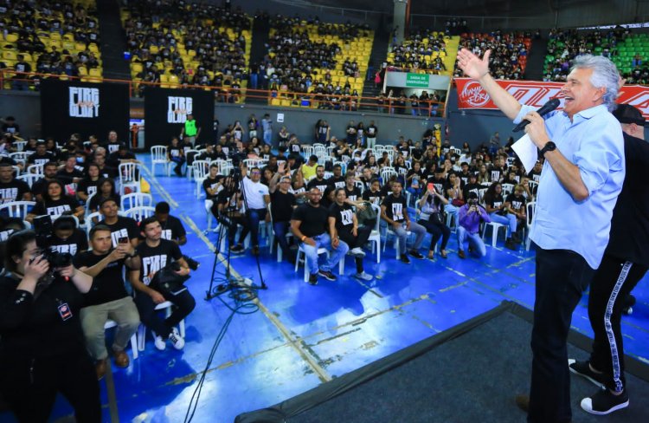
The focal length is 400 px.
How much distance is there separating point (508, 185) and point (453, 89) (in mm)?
11361

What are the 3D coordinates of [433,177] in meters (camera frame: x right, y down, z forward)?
(2.28, -0.71, 8.30)

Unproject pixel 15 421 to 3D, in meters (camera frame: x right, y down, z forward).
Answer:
(-2.22, 1.50, 2.86)

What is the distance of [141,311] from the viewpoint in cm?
370

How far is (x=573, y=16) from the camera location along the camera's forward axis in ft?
74.0

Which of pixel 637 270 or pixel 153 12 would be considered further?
pixel 153 12

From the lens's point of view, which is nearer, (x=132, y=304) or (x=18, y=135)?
(x=132, y=304)

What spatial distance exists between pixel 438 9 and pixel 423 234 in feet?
80.2

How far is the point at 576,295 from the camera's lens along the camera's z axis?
1.77 metres

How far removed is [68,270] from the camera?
2688 mm

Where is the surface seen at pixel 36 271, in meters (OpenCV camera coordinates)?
(-1.73, 0.36, 2.40)

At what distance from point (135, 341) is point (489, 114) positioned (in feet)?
59.1

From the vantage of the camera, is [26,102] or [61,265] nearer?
[61,265]

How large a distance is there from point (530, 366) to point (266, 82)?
17.7 meters

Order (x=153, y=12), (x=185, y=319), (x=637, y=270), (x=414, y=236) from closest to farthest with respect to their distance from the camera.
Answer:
(x=637, y=270), (x=185, y=319), (x=414, y=236), (x=153, y=12)

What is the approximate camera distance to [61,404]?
3.05 m

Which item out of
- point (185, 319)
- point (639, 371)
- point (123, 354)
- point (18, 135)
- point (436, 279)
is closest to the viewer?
point (639, 371)

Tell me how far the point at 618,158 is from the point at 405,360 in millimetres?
1842

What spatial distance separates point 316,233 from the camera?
18.5ft

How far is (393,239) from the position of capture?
24.4 feet

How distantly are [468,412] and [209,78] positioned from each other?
17133 mm

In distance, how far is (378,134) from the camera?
18.8m

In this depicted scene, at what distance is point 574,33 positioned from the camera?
870 inches
